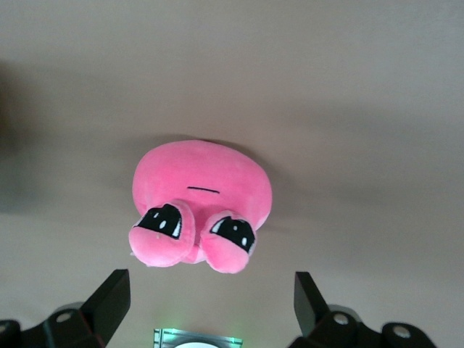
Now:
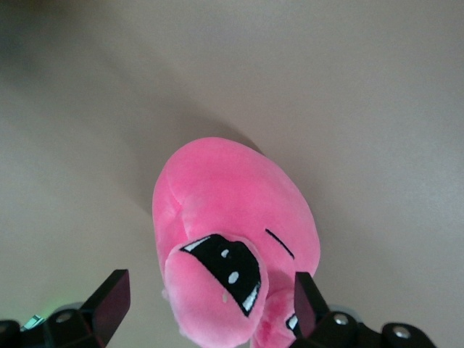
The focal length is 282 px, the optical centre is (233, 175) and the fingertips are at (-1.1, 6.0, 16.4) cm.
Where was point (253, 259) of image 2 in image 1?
[174, 208]
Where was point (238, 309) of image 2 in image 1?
[168, 238]
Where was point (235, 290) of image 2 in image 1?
[165, 230]
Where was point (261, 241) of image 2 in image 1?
[186, 195]
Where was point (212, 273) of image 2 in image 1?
[149, 228]
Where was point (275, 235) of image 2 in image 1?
[195, 187]
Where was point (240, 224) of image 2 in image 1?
[169, 193]
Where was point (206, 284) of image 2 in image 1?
[146, 235]
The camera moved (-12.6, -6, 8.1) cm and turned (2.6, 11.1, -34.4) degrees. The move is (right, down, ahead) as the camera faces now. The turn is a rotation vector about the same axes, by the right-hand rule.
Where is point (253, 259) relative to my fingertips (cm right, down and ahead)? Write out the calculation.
In image 1: (174, 208)
Lens distortion: small
With the camera's turn undone = (174, 208) rotated by (-2.6, -11.1, 34.4) degrees = (104, 164)
Shift in x = 104 - 253 = -149 px
Pixels from centre = 104 - 233 = -129 px
Depth = (focal length × move right - pixels from centre × move ahead) / shift = (282 × (-12.6) - (-129) × 8.1) / (-149) = (-3553.2 - (-1044.9)) / (-149) = -2508.3 / (-149) = 16.8 cm
Right of the camera = (x - centre x) × depth / focal length = (253 - 233) × 16.8 / 282 = 1.2 cm
Down from the camera = (y - centre y) × depth / focal length = (259 - 175) × 16.8 / 282 = 5.0 cm
Offset = (right, down, depth) - fingertips = (1.2, 5.0, 16.8) - (-1.1, 6.0, 16.4) = (2.3, -1.0, 0.4) cm
Between the fingers? maybe
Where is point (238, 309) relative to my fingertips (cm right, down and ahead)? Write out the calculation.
In image 1: (168, 238)
Lens distortion: small
With the camera's turn undone = (168, 238) rotated by (-2.6, -11.1, 34.4) degrees = (78, 187)
Shift in x = 78 - 238 = -160 px
Pixels from centre = 78 - 233 = -155 px
Depth = (focal length × move right - pixels from centre × move ahead) / shift = (282 × (-12.6) - (-155) × 8.1) / (-160) = (-3553.2 - (-1255.5)) / (-160) = -2297.7 / (-160) = 14.4 cm
Right of the camera = (x - centre x) × depth / focal length = (238 - 233) × 14.4 / 282 = 0.3 cm
Down from the camera = (y - centre y) × depth / focal length = (309 - 175) × 14.4 / 282 = 6.8 cm
Offset = (right, down, depth) - fingertips = (0.3, 6.8, 14.4) - (-1.1, 6.0, 16.4) = (1.4, 0.8, -2.0) cm
Between the fingers? yes
